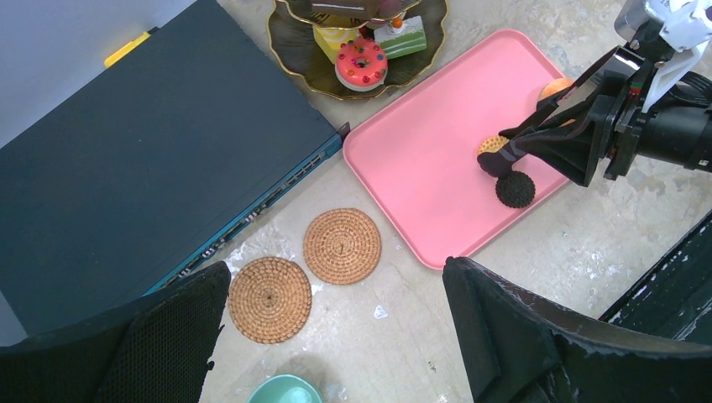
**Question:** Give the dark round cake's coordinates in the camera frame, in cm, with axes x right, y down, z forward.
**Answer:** (19.7, -1.9, 46.1)

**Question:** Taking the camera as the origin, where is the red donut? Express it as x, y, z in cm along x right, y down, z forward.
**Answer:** (0.1, -18.1, 45.9)

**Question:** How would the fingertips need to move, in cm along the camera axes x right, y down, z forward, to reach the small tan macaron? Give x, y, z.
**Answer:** (17.8, -10.3, 31.9)

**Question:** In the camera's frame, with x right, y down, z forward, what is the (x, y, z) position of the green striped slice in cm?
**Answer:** (5.3, -21.3, 47.1)

